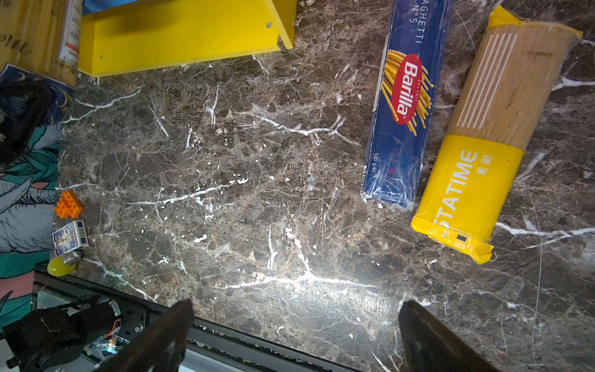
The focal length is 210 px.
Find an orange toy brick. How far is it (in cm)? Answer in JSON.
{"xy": [69, 207], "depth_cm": 50.3}
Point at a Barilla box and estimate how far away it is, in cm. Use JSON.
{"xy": [416, 39], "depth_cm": 25.8}
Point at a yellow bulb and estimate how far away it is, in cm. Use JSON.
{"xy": [59, 269], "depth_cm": 47.6}
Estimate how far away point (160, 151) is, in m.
0.44
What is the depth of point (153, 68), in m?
0.44
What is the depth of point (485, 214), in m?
0.24
